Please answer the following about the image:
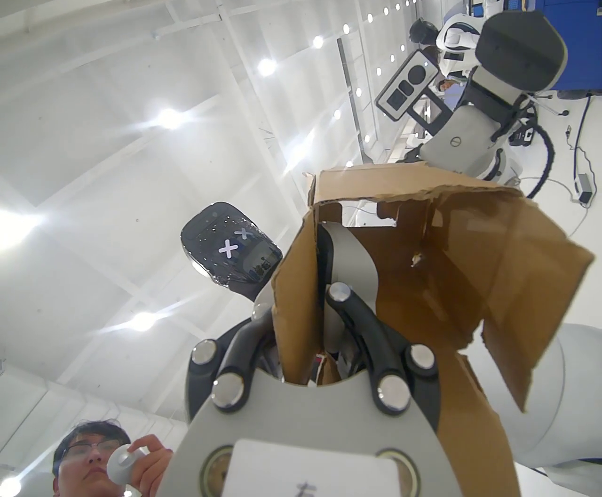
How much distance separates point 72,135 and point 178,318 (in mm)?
2774

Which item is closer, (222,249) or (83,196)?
(222,249)

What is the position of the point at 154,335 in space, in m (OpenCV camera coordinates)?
(-2.362, 1.448, 3.280)

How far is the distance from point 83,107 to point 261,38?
2961 mm

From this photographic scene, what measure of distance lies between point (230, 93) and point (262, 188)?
5.190 ft

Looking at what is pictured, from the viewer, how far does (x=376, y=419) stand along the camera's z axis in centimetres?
5.1

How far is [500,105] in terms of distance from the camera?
0.543 ft

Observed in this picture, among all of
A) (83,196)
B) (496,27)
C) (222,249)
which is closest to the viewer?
(496,27)

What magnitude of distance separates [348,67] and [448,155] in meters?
6.333

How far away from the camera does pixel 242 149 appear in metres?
3.760

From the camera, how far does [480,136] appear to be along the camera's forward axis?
0.184 meters

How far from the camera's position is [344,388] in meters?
0.059

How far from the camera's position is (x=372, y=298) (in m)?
0.098

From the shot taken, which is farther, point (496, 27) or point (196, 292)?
point (196, 292)

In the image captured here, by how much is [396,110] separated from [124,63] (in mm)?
3991

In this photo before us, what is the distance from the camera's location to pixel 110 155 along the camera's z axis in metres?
2.698

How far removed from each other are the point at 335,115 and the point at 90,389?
6.608 meters

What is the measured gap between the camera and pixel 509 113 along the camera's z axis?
0.166 m

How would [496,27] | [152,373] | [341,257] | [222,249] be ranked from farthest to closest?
[152,373] > [222,249] > [496,27] > [341,257]

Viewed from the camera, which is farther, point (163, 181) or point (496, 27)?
point (163, 181)

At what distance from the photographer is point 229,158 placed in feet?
11.974

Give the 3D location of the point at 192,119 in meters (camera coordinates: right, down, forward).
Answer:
(-1.729, -1.770, 3.206)

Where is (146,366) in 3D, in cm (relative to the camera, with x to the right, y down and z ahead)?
(-251.0, 192.7, 326.7)
